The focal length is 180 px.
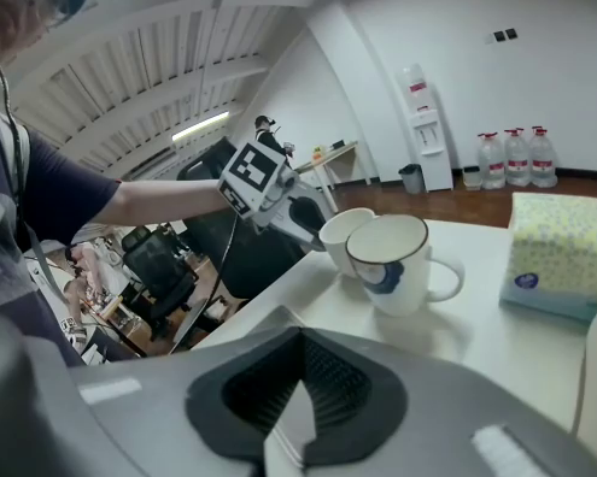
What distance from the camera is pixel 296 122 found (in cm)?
305.6

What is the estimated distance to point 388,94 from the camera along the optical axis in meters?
1.624

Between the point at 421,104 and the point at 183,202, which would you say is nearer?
the point at 183,202

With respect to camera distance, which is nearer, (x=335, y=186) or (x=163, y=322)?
(x=163, y=322)

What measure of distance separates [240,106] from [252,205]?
4.698 meters

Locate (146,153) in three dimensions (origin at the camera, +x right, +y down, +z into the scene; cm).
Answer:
(-317.1, -177.3, 298.4)

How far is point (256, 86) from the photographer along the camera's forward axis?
3.026 m

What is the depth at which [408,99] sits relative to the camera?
1.393 meters

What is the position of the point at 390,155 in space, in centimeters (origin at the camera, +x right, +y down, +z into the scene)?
(118.4, -107.8, 210.3)

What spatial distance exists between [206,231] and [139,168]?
4478 mm

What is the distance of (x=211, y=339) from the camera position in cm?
30.1

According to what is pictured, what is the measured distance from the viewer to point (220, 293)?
219.7cm

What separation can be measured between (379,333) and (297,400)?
0.108 m

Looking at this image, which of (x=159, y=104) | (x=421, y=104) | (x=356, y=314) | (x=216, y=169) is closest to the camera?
(x=356, y=314)

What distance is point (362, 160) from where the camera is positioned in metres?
2.668

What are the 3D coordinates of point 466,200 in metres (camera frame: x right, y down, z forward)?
(1.568, -0.362, 1.327)

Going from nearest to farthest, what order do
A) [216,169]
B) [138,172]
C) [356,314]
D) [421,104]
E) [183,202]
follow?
[356,314], [183,202], [216,169], [421,104], [138,172]

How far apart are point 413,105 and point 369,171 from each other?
4.354ft

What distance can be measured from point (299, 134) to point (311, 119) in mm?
437

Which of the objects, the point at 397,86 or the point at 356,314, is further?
the point at 397,86

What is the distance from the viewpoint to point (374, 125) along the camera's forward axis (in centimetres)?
199.4

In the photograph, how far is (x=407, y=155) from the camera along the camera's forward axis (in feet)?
6.384

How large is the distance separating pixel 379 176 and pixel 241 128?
3788 mm
